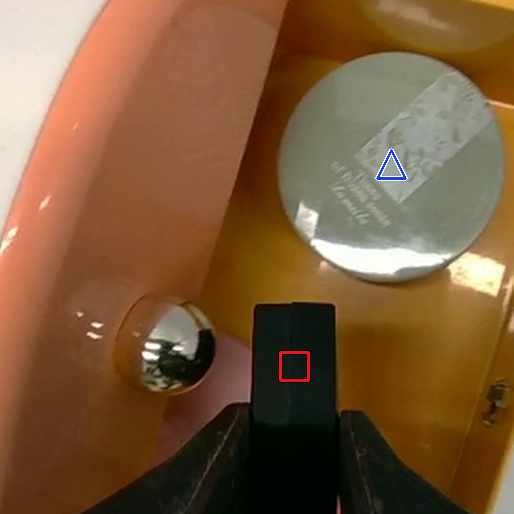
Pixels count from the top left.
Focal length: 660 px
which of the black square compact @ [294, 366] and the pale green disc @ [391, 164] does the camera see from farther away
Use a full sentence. Looking at the black square compact @ [294, 366] and the pale green disc @ [391, 164], the one further back is the pale green disc.
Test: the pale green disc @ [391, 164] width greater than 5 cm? yep
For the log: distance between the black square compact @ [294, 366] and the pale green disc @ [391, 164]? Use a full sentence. Going straight from the black square compact @ [294, 366] to the pale green disc @ [391, 164] covers 10.3 cm.
